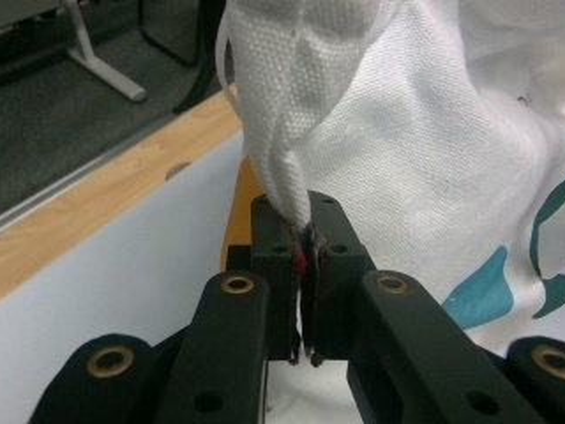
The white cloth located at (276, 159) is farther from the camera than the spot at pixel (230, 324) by 3.1 cm.
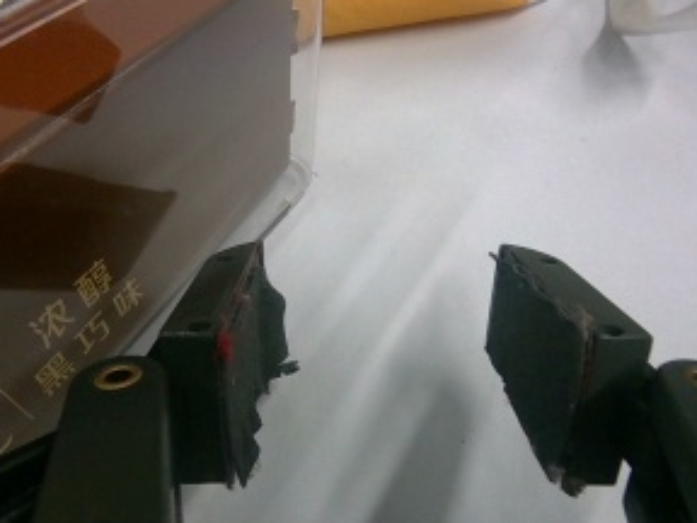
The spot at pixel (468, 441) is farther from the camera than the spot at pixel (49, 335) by 3.3 cm.
